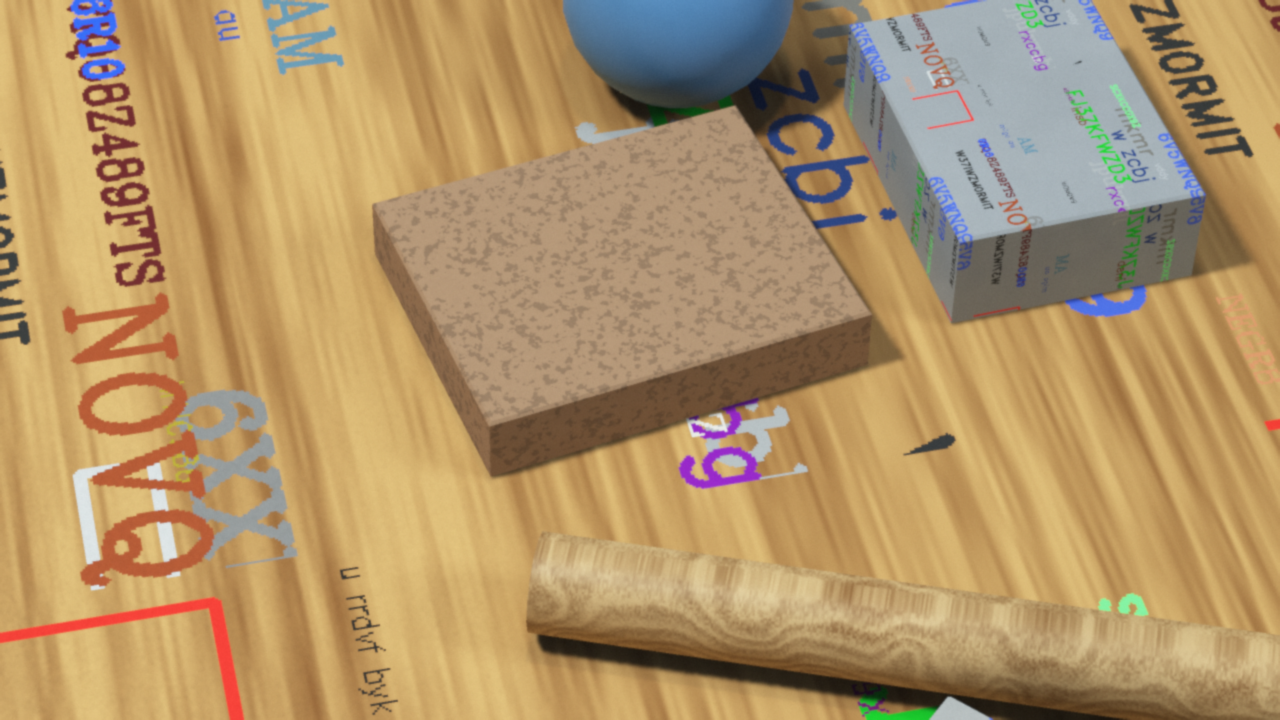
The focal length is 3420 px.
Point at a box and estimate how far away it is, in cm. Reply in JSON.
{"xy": [618, 288], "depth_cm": 87.7}
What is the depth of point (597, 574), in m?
0.803
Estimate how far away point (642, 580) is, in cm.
80.2
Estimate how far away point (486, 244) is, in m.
0.887
